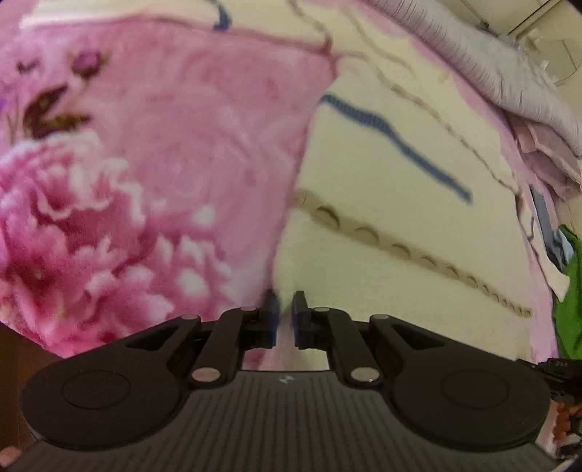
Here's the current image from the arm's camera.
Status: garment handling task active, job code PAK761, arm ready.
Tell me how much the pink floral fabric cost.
I can't tell from the photo how much the pink floral fabric cost.
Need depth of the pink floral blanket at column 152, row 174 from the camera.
5.5 in, roughly.
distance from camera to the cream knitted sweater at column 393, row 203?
Somewhere near 8.7 in.
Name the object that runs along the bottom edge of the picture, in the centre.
It is a black robotic gripper.
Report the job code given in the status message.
The job code is PAK761.
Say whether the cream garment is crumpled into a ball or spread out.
The cream garment is spread out.
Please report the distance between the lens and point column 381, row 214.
8.2 in from the camera.
